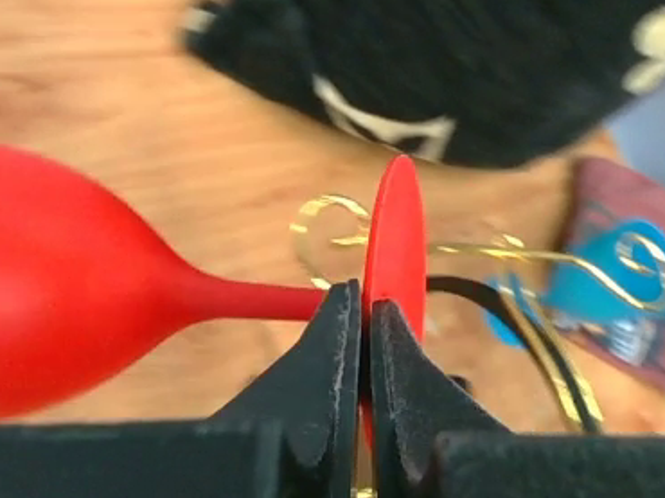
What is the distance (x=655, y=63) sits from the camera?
0.514m

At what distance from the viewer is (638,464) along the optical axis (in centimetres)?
3.3

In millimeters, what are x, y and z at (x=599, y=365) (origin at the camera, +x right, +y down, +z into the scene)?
(280, 123, 726)

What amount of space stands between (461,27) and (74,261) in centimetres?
41.5

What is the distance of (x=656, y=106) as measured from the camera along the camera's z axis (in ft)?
2.751

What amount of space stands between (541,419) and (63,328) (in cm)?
59.8

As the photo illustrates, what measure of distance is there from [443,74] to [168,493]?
523 millimetres

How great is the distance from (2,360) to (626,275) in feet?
1.889

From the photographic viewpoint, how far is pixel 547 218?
0.758 metres

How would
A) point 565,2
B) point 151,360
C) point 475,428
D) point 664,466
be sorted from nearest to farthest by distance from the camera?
point 664,466 < point 475,428 < point 565,2 < point 151,360

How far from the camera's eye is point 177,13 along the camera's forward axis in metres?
0.616

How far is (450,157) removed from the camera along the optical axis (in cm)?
61.5

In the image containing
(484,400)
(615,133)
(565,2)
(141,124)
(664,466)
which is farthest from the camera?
(615,133)

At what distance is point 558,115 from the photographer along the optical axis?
55.2cm

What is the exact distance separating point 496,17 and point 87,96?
0.319 metres

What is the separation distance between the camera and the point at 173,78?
1.950 ft

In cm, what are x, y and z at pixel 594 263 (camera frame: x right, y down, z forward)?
(23.8, 1.3, 62.6)

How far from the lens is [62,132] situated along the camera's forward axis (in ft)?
1.757

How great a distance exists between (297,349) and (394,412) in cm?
2.7

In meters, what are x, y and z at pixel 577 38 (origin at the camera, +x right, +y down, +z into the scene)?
(0.175, -0.150, 0.485)

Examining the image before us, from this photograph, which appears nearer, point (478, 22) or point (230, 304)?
point (230, 304)

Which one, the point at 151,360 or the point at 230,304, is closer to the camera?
the point at 230,304

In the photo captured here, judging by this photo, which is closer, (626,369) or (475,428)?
(475,428)
